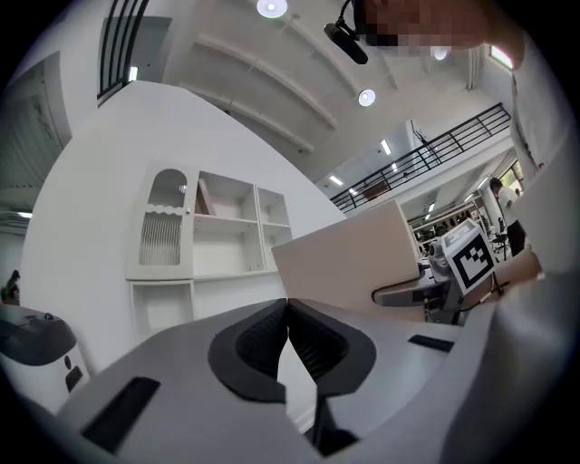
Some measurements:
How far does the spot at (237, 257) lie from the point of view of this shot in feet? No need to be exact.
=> 3 feet.
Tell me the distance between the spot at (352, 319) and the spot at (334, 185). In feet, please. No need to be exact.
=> 21 feet.
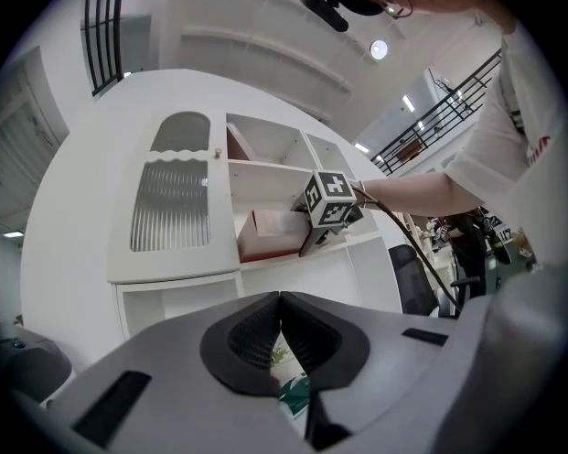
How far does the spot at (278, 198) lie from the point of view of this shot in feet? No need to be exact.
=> 2 feet.
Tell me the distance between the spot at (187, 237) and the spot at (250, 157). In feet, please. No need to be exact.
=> 1 foot.
